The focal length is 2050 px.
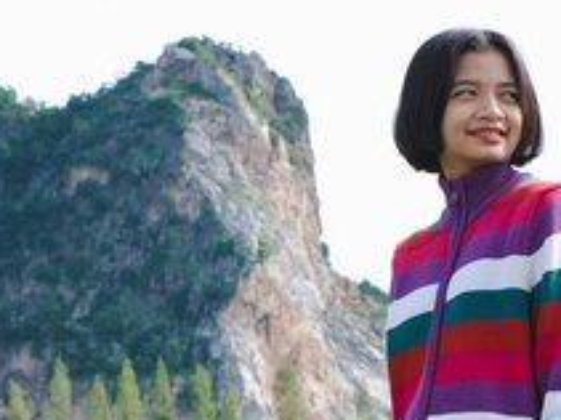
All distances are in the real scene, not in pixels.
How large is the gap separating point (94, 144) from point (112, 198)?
2.20 metres

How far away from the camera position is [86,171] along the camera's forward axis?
65560 millimetres

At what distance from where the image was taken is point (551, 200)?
3468 mm

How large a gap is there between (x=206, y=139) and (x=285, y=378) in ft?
106

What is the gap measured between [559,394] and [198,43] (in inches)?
2485

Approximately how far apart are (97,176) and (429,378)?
203 ft

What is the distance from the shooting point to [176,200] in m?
62.9

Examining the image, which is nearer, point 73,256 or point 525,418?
point 525,418

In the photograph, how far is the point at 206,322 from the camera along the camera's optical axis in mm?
60260

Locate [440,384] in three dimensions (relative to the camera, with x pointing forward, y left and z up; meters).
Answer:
(3.54, -0.27, -0.30)

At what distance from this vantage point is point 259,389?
195ft

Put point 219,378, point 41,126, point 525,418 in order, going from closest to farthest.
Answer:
point 525,418 → point 219,378 → point 41,126

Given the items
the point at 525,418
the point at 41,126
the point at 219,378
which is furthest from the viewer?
the point at 41,126

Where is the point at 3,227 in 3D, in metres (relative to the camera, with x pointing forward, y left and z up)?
(67.58, 9.15, -0.57)

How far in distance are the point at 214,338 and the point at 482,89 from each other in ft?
184

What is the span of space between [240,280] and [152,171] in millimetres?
5207

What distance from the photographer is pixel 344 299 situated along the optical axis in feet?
226

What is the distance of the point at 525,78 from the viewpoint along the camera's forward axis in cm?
367

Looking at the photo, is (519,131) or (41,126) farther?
(41,126)

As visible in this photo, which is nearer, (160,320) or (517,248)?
(517,248)

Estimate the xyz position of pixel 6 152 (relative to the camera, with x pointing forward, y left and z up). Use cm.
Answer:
(6912, 926, 194)

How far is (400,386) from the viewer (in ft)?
12.5

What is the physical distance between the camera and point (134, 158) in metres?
64.2
